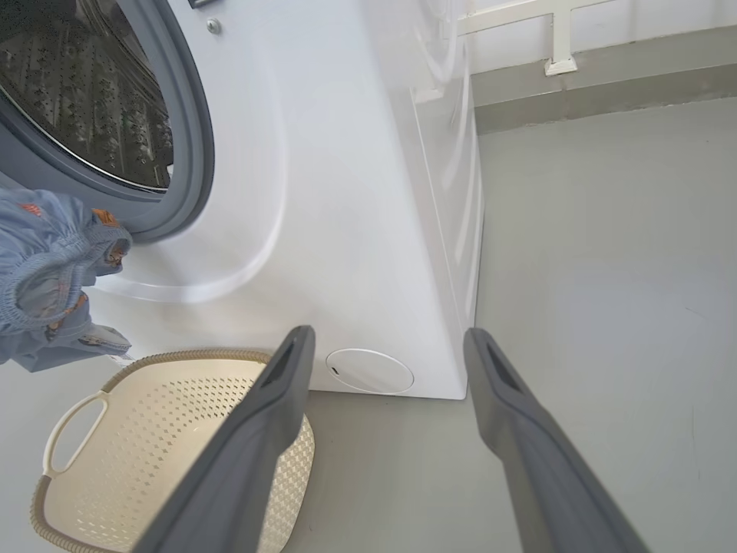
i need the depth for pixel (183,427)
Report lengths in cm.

58 centimeters

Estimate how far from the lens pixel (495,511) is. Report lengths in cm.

38 centimeters

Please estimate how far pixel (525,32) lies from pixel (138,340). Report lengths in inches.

42 inches

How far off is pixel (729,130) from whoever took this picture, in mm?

658 millimeters

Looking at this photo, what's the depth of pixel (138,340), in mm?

551 millimeters

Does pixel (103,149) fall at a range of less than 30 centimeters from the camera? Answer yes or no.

no

